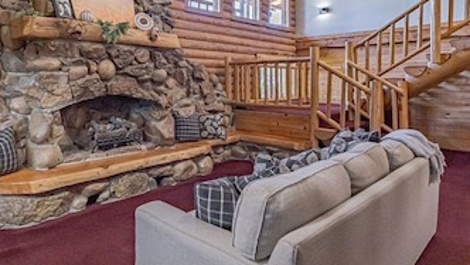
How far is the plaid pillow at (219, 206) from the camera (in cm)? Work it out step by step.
Edge pixels: (224, 176), (224, 229)
Actual size ≈ 23.1 cm
Apparent size = 229 - 176 = 53 px
Focal length ≈ 370 px
Distance = focal length * actual size / apparent size = 370 * 23.1 / 53 = 161.3 cm
